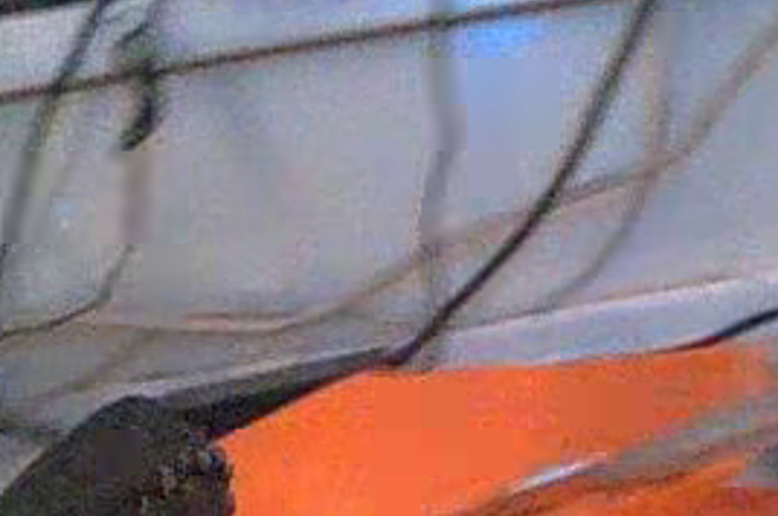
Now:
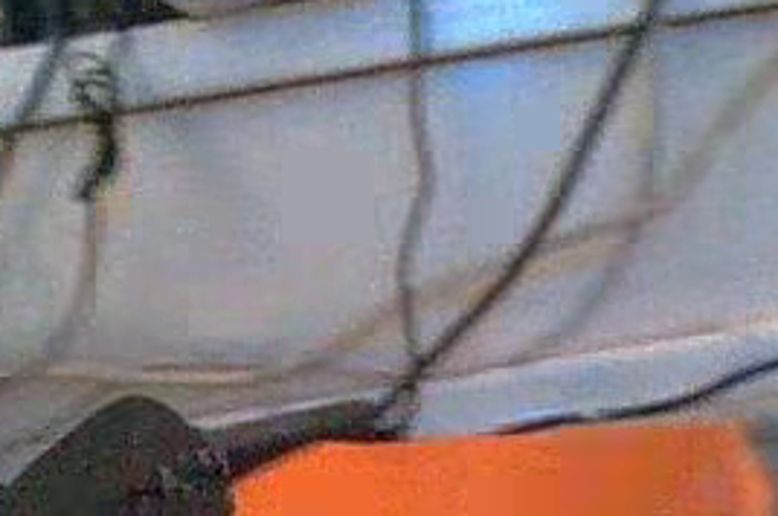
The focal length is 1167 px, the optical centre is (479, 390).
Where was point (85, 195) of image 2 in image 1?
[124, 151]
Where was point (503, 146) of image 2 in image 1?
[522, 102]
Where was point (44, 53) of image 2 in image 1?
[84, 15]
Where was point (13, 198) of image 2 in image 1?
[55, 154]
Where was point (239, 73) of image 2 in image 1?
[269, 33]
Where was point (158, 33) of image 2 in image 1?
out of view
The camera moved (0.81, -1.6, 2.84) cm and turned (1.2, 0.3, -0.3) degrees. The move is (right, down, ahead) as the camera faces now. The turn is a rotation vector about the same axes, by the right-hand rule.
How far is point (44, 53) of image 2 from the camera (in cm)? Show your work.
In image 1: (84, 15)
Lens distortion: small
Without the rotation = (84, 15) rotated by (-1.2, -0.3, 0.3) degrees = (82, 39)
Disparity in x = 82 − 44 = 38 px
Pixels from centre = 82 − 479 = -397 px
Depth = (focal length × move right − pixels from centre × move ahead) / disparity = (1167 × 0.81 − (-397) × 2.84) / 38 = (945.27 − (-1127.48)) / 38 = 2072.75 / 38 = 54.5 cm
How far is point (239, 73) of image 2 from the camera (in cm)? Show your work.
In image 1: (269, 33)
Lens distortion: small
Without the rotation = (269, 33) rotated by (-1.2, -0.3, 0.3) degrees = (266, 58)
Disparity in x = 266 − 239 = 27 px
Pixels from centre = 266 − 479 = -213 px
Depth = (focal length × move right − pixels from centre × move ahead) / disparity = (1167 × 0.81 − (-213) × 2.84) / 27 = (945.27 − (-604.92)) / 27 = 1550.19 / 27 = 57.4 cm
